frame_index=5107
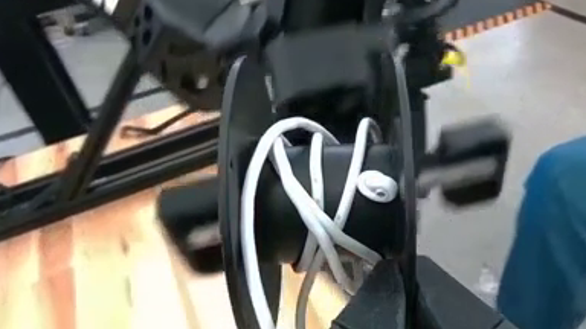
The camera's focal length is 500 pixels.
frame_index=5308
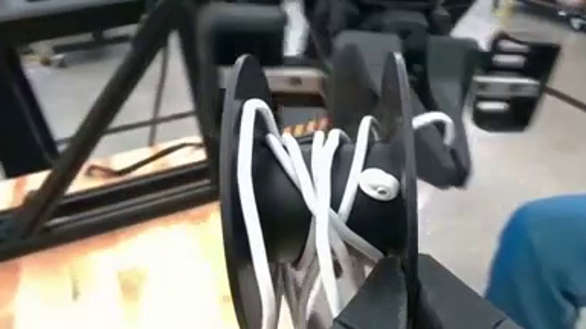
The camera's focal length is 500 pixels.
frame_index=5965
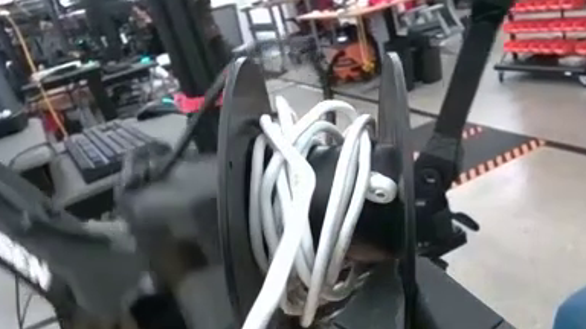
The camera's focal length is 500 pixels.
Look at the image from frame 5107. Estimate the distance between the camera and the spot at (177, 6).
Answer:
About 12.2 inches.
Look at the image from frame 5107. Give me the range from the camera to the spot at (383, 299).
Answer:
About 3.1 inches.
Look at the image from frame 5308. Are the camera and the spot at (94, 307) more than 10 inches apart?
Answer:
Yes.
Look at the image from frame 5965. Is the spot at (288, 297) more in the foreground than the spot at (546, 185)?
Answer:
Yes.
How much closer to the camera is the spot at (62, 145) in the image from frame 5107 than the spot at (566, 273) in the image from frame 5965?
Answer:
33.3 inches.
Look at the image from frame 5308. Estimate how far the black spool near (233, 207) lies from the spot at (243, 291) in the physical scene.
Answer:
About 0.8 inches.
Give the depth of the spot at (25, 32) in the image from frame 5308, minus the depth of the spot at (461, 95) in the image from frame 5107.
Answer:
-43.3 inches.
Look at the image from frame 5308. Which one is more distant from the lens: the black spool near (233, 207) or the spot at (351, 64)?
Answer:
The spot at (351, 64).
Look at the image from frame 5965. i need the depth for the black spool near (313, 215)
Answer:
About 4.7 inches.
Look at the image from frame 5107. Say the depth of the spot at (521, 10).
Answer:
About 98.5 inches.
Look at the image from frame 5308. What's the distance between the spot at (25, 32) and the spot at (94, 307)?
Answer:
About 22.2 inches.
